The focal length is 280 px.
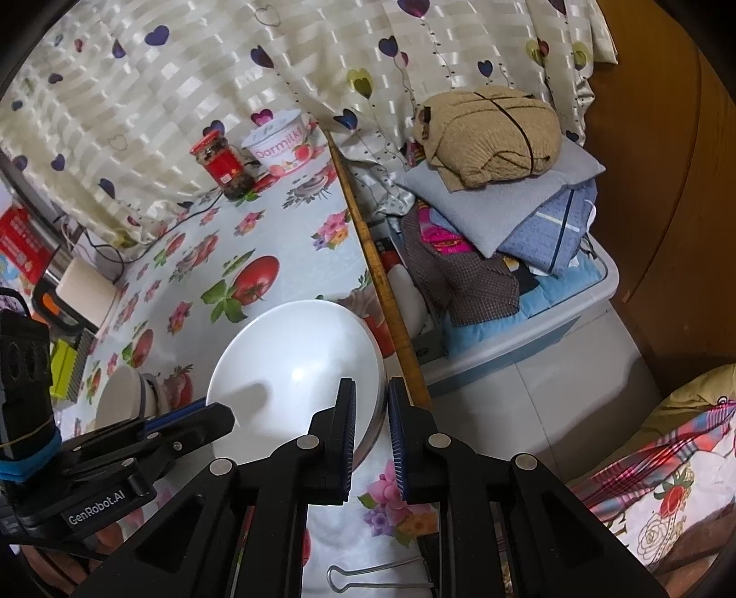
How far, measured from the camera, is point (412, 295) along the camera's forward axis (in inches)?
20.50

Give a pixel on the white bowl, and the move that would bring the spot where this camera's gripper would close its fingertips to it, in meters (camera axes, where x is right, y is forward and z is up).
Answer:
[294,373], offset (-0.047, 0.044, -0.002)

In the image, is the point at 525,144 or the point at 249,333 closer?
the point at 249,333

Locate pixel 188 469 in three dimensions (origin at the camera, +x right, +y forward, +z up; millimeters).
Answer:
(-171, 201, -150)

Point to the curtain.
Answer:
(183, 82)

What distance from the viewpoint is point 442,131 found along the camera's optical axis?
0.399 metres

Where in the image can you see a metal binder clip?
(368, 577)

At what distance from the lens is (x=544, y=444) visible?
0.636 m

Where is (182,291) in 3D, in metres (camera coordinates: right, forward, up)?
(-0.277, 0.360, 0.033)

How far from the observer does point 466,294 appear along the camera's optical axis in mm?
501

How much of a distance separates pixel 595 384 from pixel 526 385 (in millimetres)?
249

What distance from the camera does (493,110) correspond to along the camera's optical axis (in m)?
0.367

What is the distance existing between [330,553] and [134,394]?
205 mm

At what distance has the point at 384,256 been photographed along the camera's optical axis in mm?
602

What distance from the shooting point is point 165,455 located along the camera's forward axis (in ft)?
0.318

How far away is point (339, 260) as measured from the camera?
0.258m

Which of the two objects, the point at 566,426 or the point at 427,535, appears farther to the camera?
the point at 566,426

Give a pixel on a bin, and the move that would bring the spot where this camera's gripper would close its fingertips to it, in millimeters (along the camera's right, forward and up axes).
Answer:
(529,331), offset (307, 346, 1)

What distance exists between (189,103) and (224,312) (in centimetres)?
44.8

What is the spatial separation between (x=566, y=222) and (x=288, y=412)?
0.521 m

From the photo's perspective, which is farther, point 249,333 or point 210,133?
point 210,133
